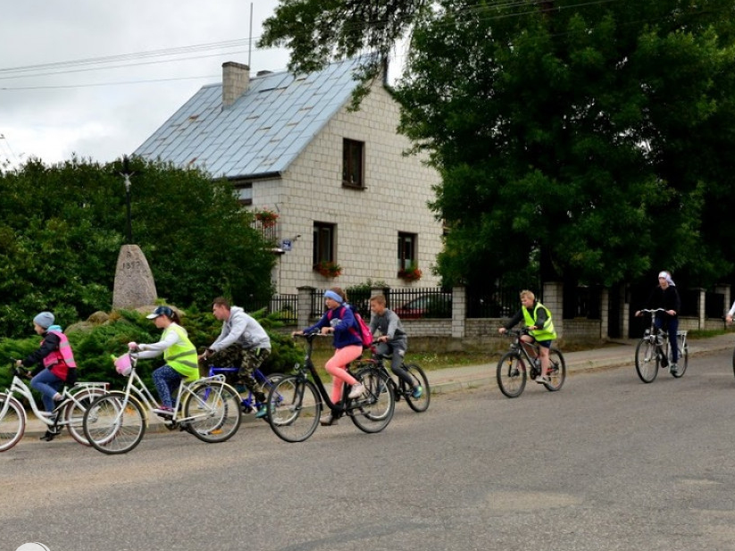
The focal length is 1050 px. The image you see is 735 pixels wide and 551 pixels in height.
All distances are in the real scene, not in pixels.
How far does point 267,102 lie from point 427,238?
8.88 metres

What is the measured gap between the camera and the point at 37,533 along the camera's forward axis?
721 centimetres

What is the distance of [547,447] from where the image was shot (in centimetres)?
1085

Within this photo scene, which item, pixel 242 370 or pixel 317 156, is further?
pixel 317 156

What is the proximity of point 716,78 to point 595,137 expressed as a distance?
3.88 m

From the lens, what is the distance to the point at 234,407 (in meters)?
12.2

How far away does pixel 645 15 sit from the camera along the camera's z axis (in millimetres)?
24189

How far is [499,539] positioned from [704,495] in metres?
2.32

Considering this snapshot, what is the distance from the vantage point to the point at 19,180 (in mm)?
26972

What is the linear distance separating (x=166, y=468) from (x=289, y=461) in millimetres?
1205

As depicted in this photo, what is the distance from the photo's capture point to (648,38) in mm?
23104

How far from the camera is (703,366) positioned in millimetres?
20879

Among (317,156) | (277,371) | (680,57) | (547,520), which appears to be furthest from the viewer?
(317,156)

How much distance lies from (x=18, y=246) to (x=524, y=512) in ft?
56.4

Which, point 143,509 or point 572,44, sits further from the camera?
point 572,44

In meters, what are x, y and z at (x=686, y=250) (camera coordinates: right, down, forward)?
(7.76, -0.61, 25.46)

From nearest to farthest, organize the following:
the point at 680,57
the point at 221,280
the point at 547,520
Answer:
the point at 547,520 < the point at 680,57 < the point at 221,280

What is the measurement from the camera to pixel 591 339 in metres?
27.7

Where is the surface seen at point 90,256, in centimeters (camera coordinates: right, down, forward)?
(-639, -43, 2422)

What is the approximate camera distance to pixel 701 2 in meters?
24.3

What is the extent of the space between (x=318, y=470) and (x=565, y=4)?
17648 mm

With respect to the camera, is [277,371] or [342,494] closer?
[342,494]

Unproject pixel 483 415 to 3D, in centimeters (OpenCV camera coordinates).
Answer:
(155, 187, 1393)
